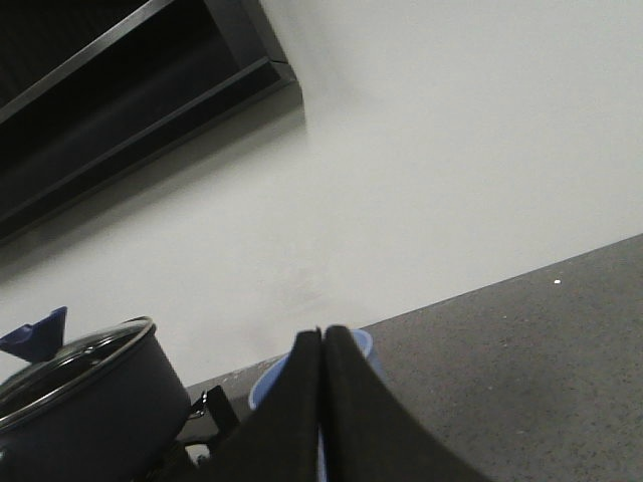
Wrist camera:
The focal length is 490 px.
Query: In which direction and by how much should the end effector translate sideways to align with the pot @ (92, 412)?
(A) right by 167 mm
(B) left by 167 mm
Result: B
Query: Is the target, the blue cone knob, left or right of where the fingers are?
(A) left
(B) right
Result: A
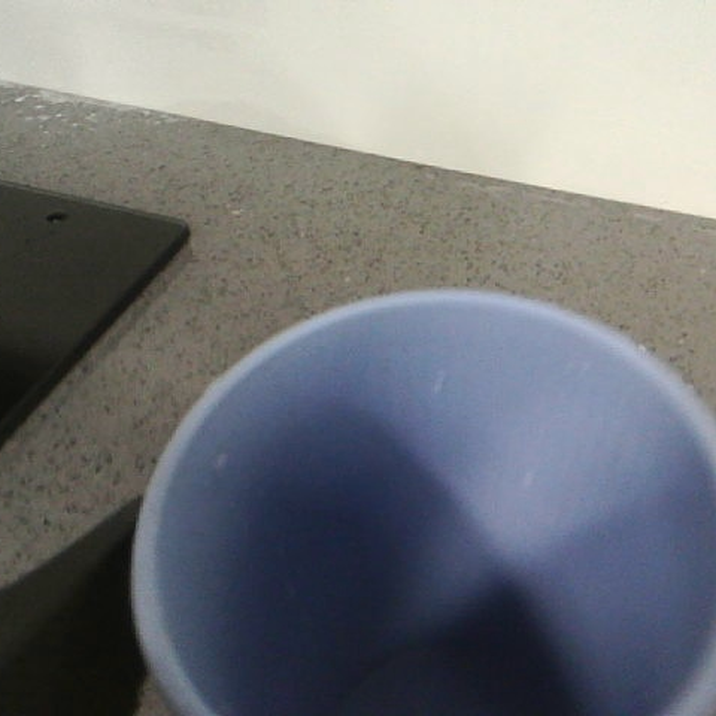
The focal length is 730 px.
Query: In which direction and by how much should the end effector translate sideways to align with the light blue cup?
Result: Right by 2 mm.
